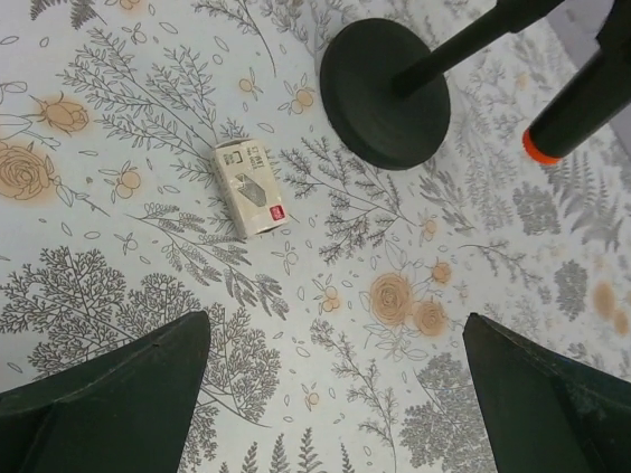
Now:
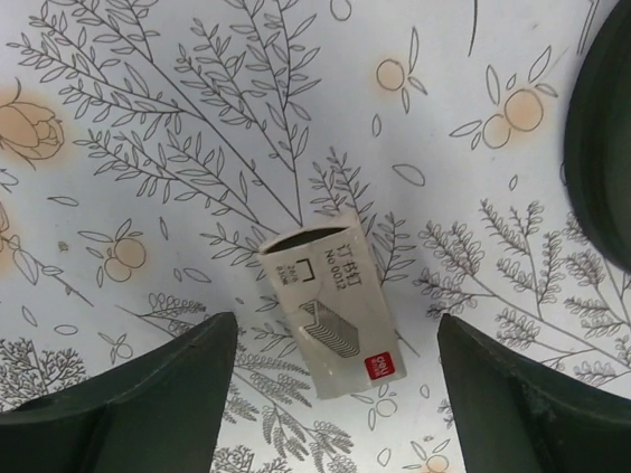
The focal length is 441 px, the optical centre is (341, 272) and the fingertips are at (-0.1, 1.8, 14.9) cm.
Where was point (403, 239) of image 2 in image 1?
[272, 159]
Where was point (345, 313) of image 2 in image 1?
[258, 182]
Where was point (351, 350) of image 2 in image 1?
[262, 202]
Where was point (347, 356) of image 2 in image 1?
[260, 205]
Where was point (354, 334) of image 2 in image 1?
[263, 194]
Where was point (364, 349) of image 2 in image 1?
[268, 202]
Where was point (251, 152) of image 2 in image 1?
[189, 121]
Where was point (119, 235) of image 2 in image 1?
[123, 170]
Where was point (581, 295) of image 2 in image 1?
[360, 179]
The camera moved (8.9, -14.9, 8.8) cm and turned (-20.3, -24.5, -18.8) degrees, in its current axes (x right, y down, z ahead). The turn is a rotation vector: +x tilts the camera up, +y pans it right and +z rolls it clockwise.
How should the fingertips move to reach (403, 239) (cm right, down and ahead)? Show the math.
Same point in image 1: (272, 159)
Lens distortion: small
Without the rotation = (272, 159) rotated by (20.3, 24.5, 18.8) degrees = (550, -30)
Shift in y = -30 - 239 = -269 px
Pixels from centre = -30 - 272 = -302 px
Depth = (focal length · move down - pixels from centre · move ahead) / shift = (441 · (-14.9) - (-302) · 8.8) / (-269) = (-6570.9 - (-2657.6)) / (-269) = -3913.3 / (-269) = 14.5 cm
Right of the camera = (x - centre x) · depth / focal length = (403 - 341) · 14.5 / 441 = 2.0 cm
Down from the camera = (y - centre y) · depth / focal length = (239 - 272) · 14.5 / 441 = -1.1 cm
Offset = (right, down, depth) - fingertips = (2.0, -1.1, 14.5) - (-0.1, 1.8, 14.9) = (2.1, -2.9, -0.4) cm
Would the fingertips close on that exact spot? no
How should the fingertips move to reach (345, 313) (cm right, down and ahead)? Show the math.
Same point in image 1: (258, 182)
Lens distortion: small
Without the rotation = (258, 182) rotated by (20.3, 24.5, 18.8) degrees = (521, 0)
Shift in y = 0 - 313 = -313 px
Pixels from centre = 0 - 272 = -272 px
Depth = (focal length · move down - pixels from centre · move ahead) / shift = (441 · (-14.9) - (-272) · 8.8) / (-313) = (-6570.9 - (-2393.6)) / (-313) = -4177.3 / (-313) = 13.3 cm
Right of the camera = (x - centre x) · depth / focal length = (345 - 341) · 13.3 / 441 = 0.1 cm
Down from the camera = (y - centre y) · depth / focal length = (313 - 272) · 13.3 / 441 = 1.2 cm
Offset = (right, down, depth) - fingertips = (0.1, 1.2, 13.3) - (-0.1, 1.8, 14.9) = (0.2, -0.6, -1.6) cm
Would the fingertips close on that exact spot? maybe
